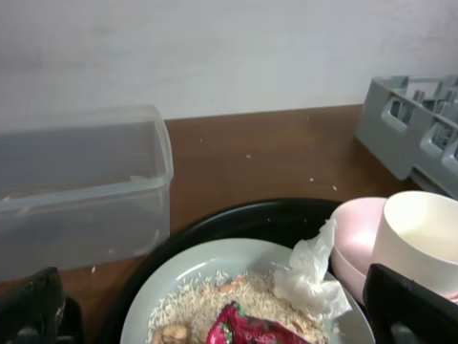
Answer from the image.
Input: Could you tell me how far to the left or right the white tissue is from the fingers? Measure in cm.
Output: Right: 7.6 cm
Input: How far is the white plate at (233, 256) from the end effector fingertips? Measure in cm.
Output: 21.4 cm
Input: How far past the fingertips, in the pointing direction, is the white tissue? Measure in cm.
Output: 10.0 cm
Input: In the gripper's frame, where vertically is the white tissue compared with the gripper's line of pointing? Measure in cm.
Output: Down: 11.5 cm
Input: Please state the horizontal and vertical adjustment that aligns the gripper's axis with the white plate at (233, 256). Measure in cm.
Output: Right: 1.7 cm, down: 13.5 cm
